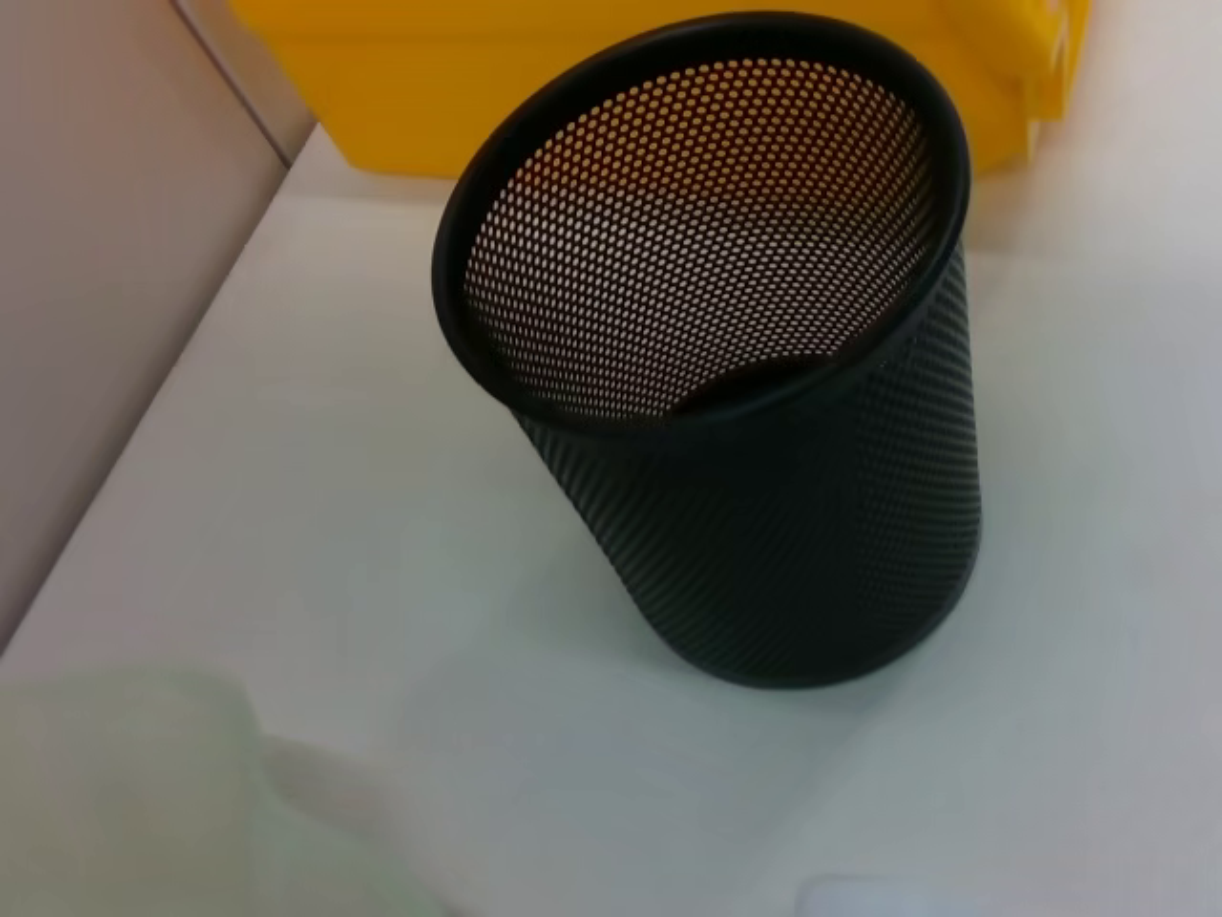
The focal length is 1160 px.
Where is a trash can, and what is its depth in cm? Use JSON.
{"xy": [697, 258], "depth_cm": 24.0}
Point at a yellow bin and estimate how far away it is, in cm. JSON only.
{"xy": [409, 81], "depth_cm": 31.3}
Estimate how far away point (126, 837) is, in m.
0.23
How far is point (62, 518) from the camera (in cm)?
32.7
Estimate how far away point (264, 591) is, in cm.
29.6
